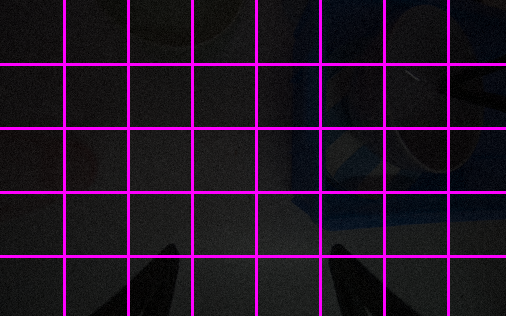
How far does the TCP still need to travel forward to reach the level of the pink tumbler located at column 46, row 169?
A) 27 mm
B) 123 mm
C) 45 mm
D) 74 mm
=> D
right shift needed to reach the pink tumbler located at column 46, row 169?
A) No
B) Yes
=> A
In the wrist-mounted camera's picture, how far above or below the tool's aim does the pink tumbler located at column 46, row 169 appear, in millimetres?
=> Up: 8 mm.
